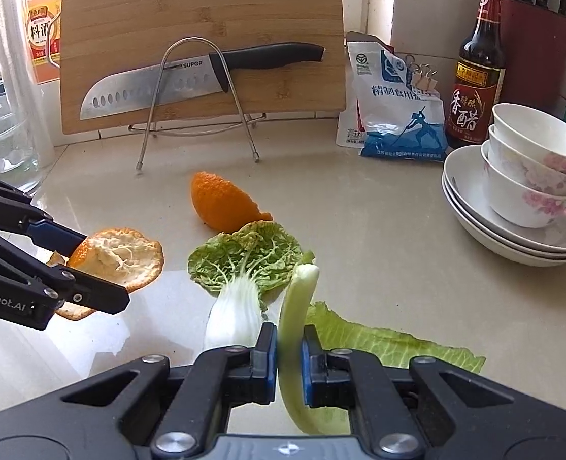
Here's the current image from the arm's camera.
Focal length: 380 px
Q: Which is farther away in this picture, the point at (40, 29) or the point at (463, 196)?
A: The point at (40, 29).
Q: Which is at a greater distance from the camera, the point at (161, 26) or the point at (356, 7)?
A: The point at (356, 7).
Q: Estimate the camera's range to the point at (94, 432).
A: Approx. 54mm.
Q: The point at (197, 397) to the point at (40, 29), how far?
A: Approx. 568mm.
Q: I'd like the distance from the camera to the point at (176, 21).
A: Approx. 386mm.
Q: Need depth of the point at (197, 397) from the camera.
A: Approx. 71mm.
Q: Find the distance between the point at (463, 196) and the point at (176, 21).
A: Approx. 374mm.
